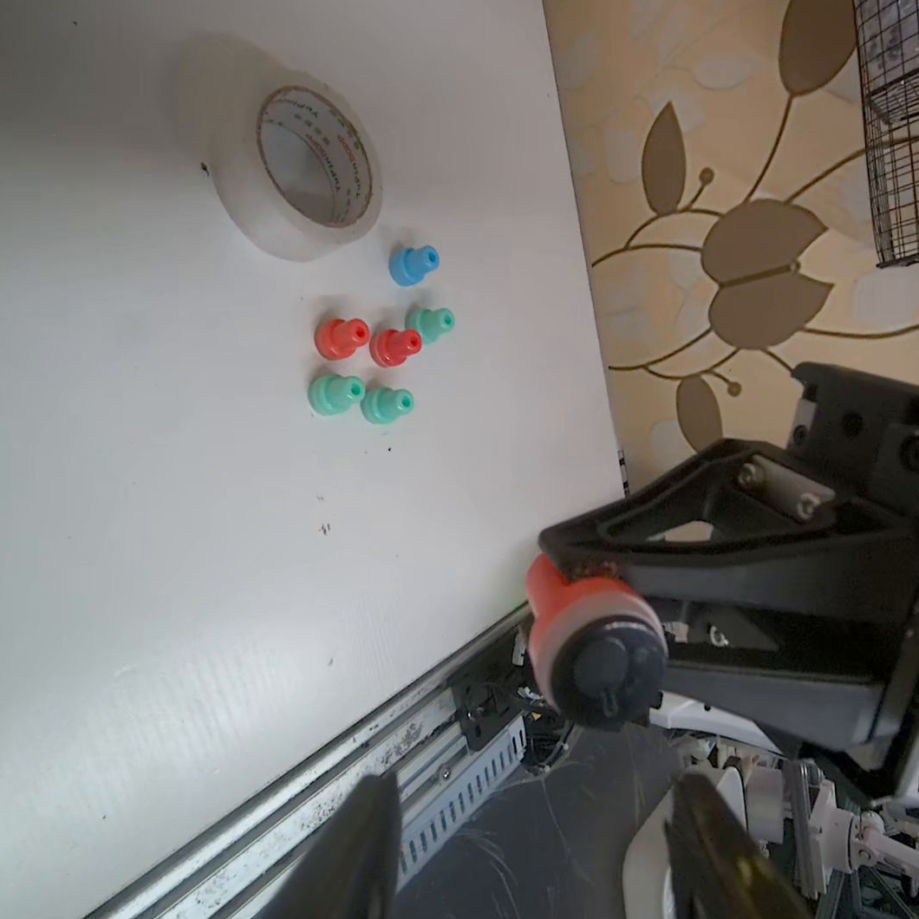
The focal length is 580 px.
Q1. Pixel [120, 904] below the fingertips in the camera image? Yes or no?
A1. Yes.

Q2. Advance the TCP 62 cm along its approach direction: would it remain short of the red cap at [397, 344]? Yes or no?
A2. No

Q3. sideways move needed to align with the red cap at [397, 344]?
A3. Relative to the jaws, the side-to-side position of the red cap at [397, 344] is 4.1 in left.

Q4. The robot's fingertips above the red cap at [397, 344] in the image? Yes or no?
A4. No.

